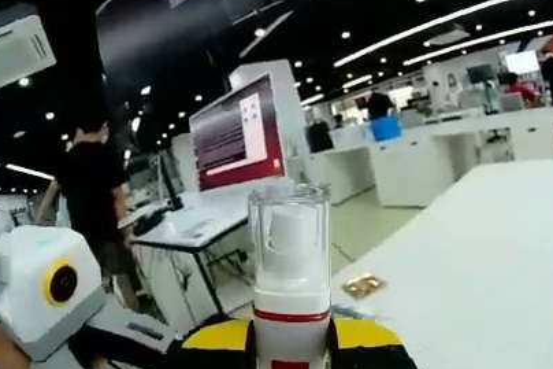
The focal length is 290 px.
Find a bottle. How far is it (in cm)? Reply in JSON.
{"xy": [290, 302], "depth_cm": 9.3}
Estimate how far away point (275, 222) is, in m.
0.089
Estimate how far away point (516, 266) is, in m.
0.340
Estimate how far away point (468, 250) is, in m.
0.450
